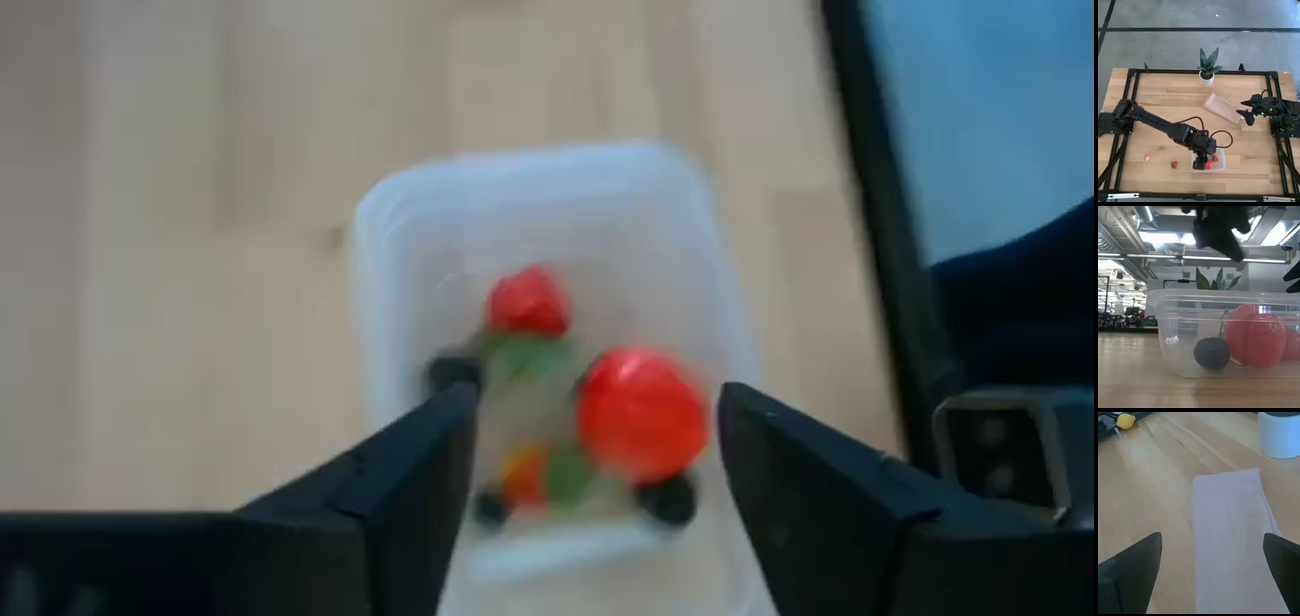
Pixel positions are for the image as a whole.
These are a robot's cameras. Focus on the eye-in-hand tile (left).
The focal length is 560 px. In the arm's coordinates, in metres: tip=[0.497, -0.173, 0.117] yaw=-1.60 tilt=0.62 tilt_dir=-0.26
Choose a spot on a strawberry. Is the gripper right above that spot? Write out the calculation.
Strawberry: at (527, 303)
Spot straight below the gripper: (531, 432)
Offset right in the image ≈ -0.006 m
Offset up in the image ≈ 0.042 m
Image right, in the arm's axes = (cos(yaw), sin(yaw)) = (cos(-1.60), sin(-1.60)) = (-0.029, -1.000)
Image up, in the arm's axes = (-sin(yaw), cos(yaw)) = (1.000, -0.029)
Move = offset right × image right + offset up × image up = -0.006 × (-0.029, -1.000) + 0.042 × (1.000, -0.029) = (0.042, 0.005) m
New position = tip + move = (0.497, -0.173) + (0.042, 0.005) = (0.539, -0.168) m
Length of the move = √(0.042² + 0.005²) = 0.042 m
Lined up (within 0.02 m)? 0.042 ≥ 0.02, so no
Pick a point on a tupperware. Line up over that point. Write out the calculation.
Tupperware: at (531, 189)
Spot straight below the gripper: (531, 432)
Offset right in the image ≈ -0.002 m
Offset up in the image ≈ 0.102 m
Image right, in the arm's axes = (cos(yaw), sin(yaw)) = (cos(-1.60), sin(-1.60)) = (-0.029, -1.000)
Image up, in the arm's axes = (-sin(yaw), cos(yaw)) = (1.000, -0.029)
Move = offset right × image right + offset up × image up = -0.002 × (-0.029, -1.000) + 0.102 × (1.000, -0.029) = (0.102, -0.001) m
New position = tip + move = (0.497, -0.173) + (0.102, -0.001) = (0.599, -0.174) m
Length of the move = √(0.102² + (-0.001)²) = 0.102 m
Lined up before the move (within 0.02 m)? 0.102 ≥ 0.02, so no
